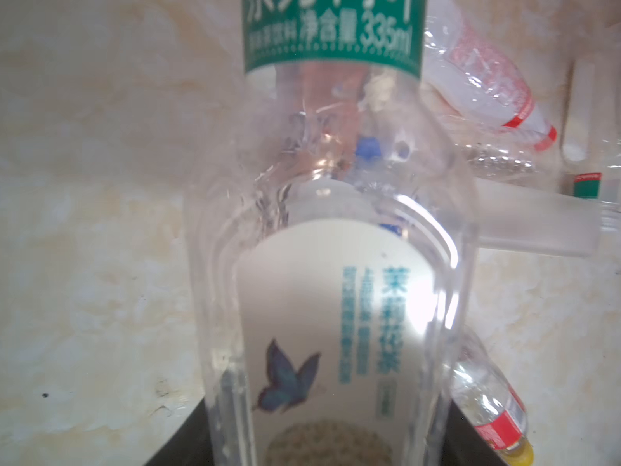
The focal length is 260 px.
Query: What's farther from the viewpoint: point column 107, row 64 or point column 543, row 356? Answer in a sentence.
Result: Comparing point column 543, row 356 and point column 107, row 64, the more distant object is point column 543, row 356.
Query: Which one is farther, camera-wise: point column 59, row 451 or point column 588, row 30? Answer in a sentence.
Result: In this photo, of point column 59, row 451 and point column 588, row 30, the more distant one is point column 588, row 30.
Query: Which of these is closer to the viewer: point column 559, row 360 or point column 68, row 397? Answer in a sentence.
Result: Weighing point column 559, row 360 against point column 68, row 397 for camera distance, the nearer is point column 68, row 397.
